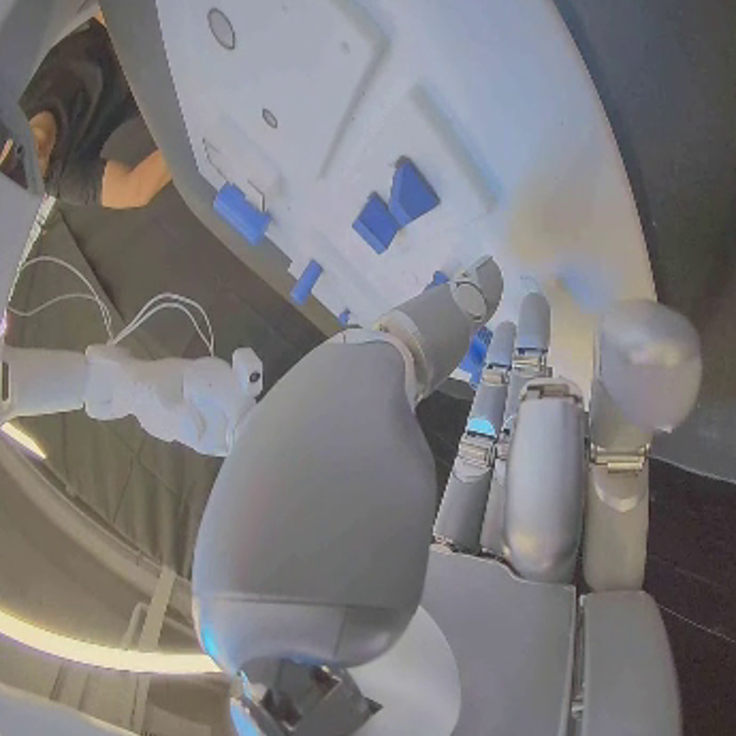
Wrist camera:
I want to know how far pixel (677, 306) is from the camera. 0.079 metres.
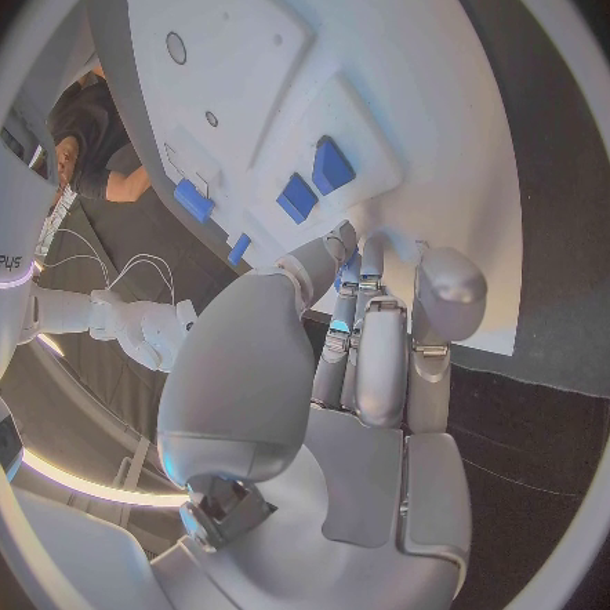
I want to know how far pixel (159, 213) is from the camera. 0.983 metres.
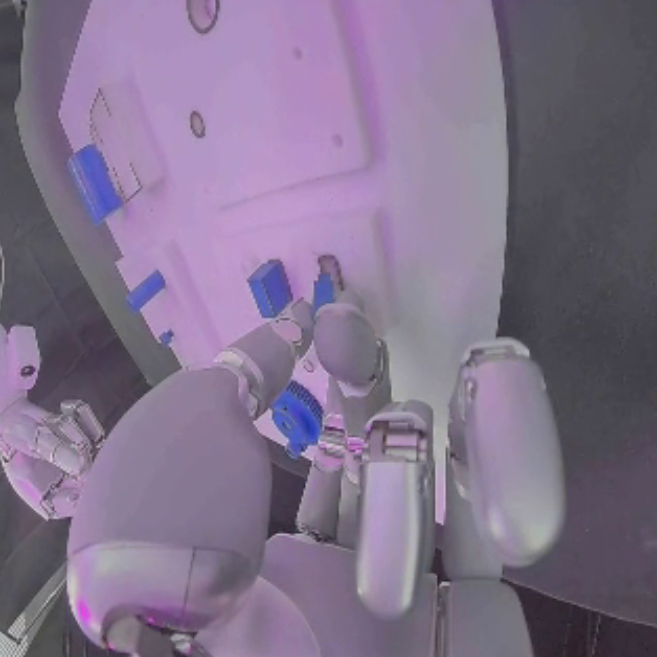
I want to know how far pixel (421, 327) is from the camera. 0.140 metres.
